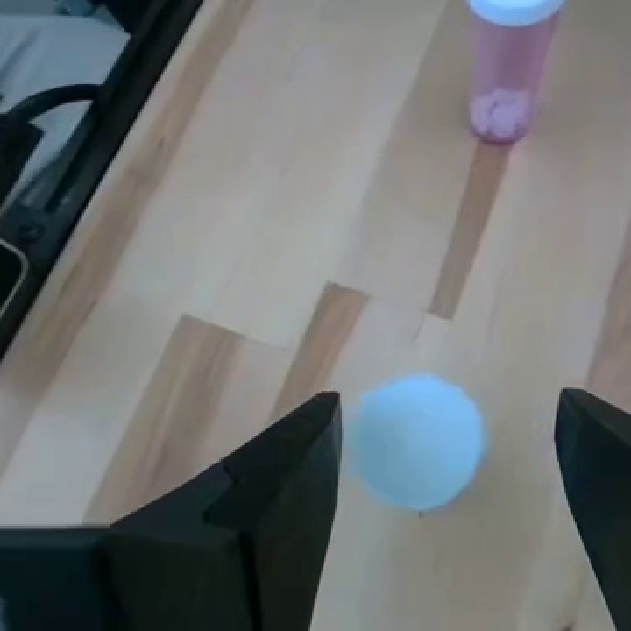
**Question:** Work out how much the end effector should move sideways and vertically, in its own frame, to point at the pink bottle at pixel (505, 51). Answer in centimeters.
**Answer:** Right by 1.9 centimeters and up by 7.0 centimeters

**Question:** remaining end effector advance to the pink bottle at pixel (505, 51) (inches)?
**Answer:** 3.1 inches

